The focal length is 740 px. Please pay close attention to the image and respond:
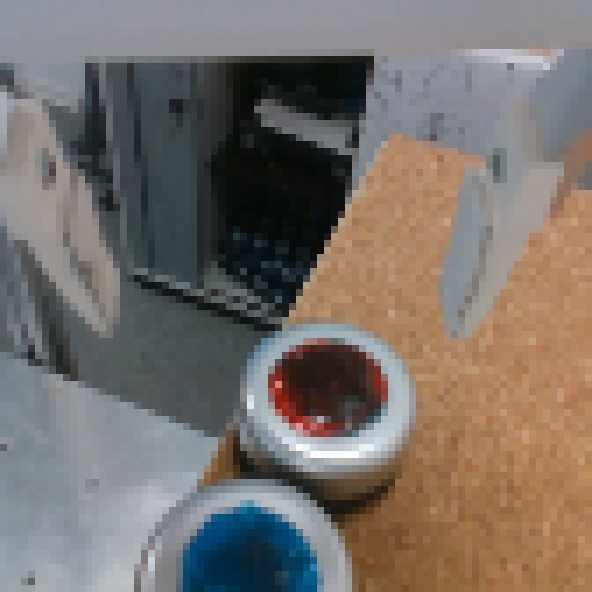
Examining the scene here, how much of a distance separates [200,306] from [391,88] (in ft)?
3.93

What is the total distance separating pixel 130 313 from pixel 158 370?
0.21m

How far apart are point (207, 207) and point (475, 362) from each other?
163.7 centimetres

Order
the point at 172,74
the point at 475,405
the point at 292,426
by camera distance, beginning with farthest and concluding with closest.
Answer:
the point at 172,74, the point at 475,405, the point at 292,426

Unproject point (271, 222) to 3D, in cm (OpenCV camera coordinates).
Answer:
(-9.3, -22.0, 216.8)

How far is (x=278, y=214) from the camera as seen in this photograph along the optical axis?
7.200 feet

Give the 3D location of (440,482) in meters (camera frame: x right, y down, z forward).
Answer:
(0.054, 0.074, 0.294)

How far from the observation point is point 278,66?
169.4 cm

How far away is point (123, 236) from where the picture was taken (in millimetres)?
2009

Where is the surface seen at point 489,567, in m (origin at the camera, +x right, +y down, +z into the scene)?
(0.068, 0.099, 0.274)

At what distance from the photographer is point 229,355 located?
200.7 cm

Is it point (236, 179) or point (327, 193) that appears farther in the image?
point (236, 179)

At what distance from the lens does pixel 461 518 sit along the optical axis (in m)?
0.28

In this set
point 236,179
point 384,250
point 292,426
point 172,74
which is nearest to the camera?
point 292,426

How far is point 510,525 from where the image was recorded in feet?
0.94

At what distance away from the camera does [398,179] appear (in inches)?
16.20

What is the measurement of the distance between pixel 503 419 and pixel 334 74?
4.726 ft

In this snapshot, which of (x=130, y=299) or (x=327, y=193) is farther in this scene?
(x=130, y=299)

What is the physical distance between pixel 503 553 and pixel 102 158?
84.13 inches

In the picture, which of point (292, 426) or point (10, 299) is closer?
point (292, 426)

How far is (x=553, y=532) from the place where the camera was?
285 mm

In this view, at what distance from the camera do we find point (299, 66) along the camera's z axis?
65.71 inches

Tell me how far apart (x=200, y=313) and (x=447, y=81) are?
124.4 centimetres
